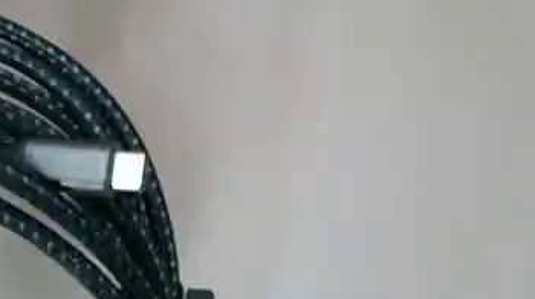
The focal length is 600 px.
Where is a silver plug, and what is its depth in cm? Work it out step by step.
Location: (92, 168)
Endpoints: (28, 163), (144, 171)
Size in the image = sqrt((144 - 28)**2 + (171 - 163)**2) = 116 px
Physical size ~ 2.6 cm
Depth = focal length * physical size / size in the image = 600 * 2.6 / 116 = 13.4 cm
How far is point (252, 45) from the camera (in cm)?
32.2
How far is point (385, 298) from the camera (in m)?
0.372
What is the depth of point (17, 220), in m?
0.136
